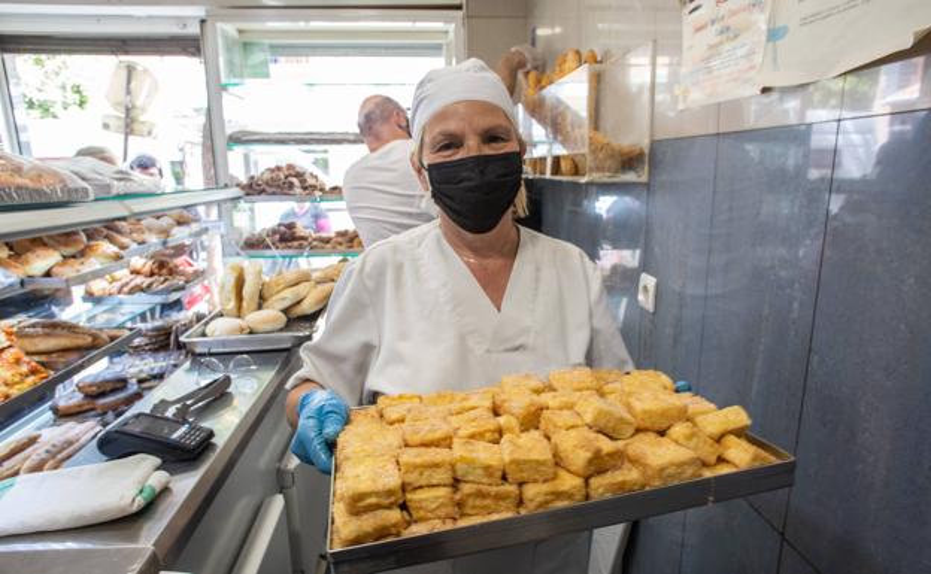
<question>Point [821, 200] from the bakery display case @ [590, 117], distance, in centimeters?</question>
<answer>62.1 cm or so.</answer>
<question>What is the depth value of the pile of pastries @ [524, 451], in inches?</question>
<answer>28.4 in.</answer>
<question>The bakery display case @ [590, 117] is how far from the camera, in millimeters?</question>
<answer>1343 mm, roughly.</answer>
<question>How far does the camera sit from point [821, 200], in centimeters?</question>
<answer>Looks like 81.3 cm.</answer>
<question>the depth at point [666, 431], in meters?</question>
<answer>Approximately 0.776 m.</answer>
